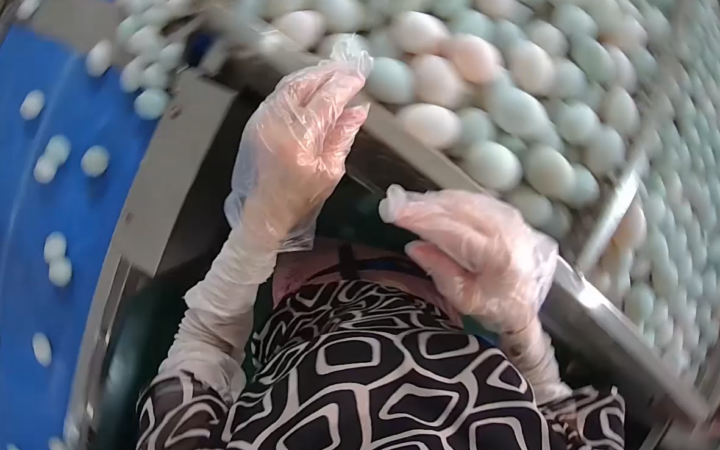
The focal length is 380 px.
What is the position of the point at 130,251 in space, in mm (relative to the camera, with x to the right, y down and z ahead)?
(-397, 57, 563)

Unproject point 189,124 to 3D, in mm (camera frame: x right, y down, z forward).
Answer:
(-280, -160, 552)

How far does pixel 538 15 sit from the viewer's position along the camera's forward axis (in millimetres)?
365

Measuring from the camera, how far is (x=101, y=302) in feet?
1.84

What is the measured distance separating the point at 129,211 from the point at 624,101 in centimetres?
75.5

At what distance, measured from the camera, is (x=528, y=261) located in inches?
10.12

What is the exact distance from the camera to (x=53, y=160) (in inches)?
22.48

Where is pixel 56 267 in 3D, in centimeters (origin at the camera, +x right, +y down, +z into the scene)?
(-59.0, 10.5, 55.4)

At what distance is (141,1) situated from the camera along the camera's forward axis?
0.55 metres

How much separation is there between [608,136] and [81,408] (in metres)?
1.04

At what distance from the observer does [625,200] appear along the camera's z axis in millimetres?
345

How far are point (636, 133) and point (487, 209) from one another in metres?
0.28

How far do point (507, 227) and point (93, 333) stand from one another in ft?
2.38

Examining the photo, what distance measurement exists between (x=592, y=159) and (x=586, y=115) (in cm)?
5.0

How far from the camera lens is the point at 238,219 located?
0.32 metres

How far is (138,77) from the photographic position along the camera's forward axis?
0.54 m

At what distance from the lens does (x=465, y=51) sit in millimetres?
347

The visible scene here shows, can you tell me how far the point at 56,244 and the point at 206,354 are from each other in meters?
0.51
